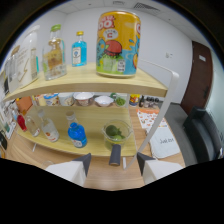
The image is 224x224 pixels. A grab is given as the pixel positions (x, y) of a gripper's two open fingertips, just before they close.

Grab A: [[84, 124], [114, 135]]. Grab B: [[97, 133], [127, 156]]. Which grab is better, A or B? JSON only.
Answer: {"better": "B", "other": "finger_hits_object"}

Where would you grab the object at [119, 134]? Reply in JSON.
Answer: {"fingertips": [[97, 139], [133, 142]]}

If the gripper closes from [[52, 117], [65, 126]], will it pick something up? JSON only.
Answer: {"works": false, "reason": "finger_hits_object"}

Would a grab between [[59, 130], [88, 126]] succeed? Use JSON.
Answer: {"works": true}

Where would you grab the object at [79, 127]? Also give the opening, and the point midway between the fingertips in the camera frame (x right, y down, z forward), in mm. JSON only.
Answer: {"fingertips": [[66, 133], [84, 118]], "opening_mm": 52, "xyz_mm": [-74, 27, 165]}

